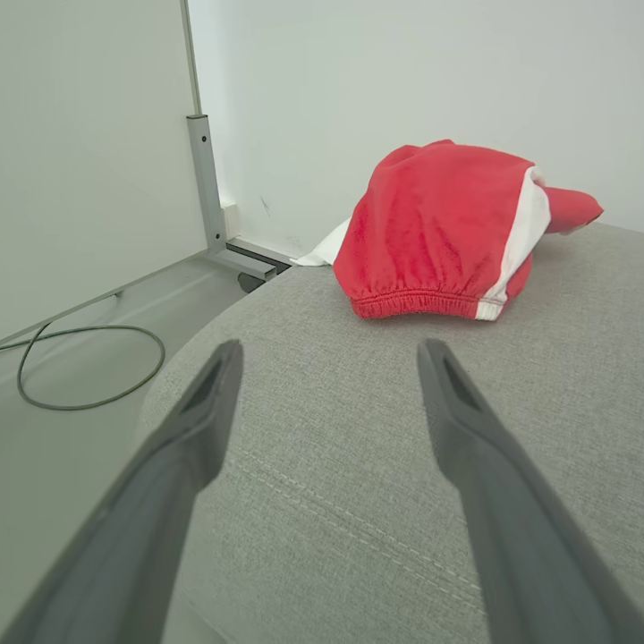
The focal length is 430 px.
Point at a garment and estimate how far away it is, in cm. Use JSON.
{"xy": [440, 233], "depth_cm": 30.1}
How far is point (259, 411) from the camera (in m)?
0.275
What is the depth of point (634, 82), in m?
0.553
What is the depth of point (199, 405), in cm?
8.7
